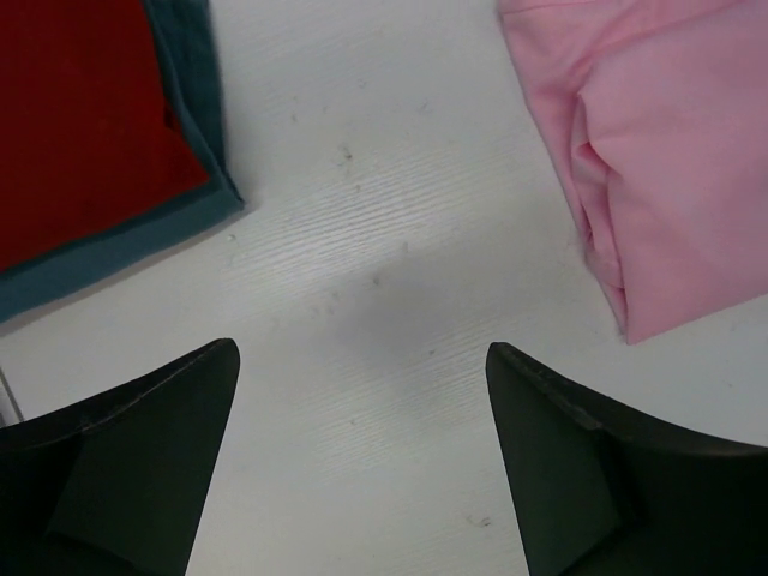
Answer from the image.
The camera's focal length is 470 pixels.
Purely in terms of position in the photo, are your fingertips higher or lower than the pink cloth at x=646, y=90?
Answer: lower
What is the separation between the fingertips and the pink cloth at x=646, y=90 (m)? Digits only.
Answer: 0.238
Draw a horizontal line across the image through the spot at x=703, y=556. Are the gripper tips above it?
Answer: yes
